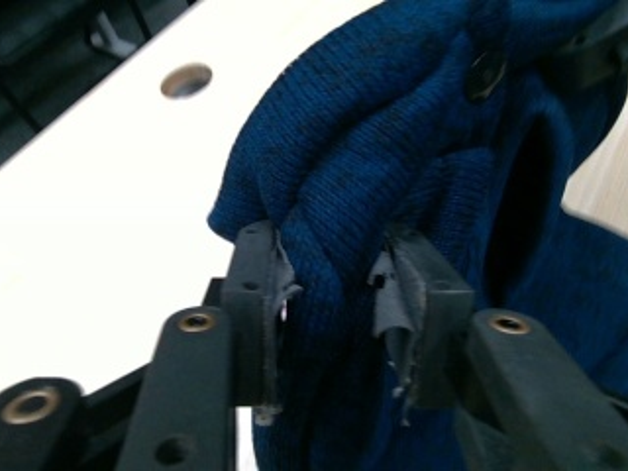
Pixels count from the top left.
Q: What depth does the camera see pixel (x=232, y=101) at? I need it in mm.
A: 353 mm
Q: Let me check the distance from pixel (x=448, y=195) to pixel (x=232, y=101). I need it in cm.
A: 28.9 cm
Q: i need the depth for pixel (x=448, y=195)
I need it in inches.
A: 4.0 in
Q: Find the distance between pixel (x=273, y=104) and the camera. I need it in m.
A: 0.102 m
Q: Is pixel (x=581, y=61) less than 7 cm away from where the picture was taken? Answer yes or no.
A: no
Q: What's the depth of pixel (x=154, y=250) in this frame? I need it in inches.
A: 10.9 in
